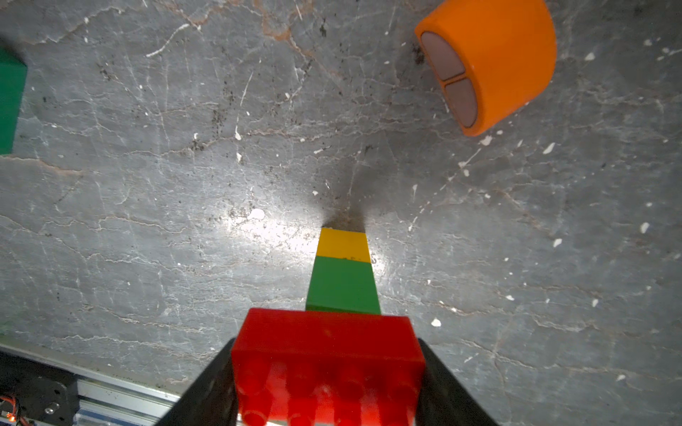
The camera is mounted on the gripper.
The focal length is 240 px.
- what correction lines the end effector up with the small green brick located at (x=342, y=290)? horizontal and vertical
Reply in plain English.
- Slide 0.2 inches right and 0.3 inches up.
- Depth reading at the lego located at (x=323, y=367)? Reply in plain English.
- 3.1 inches, roughly.
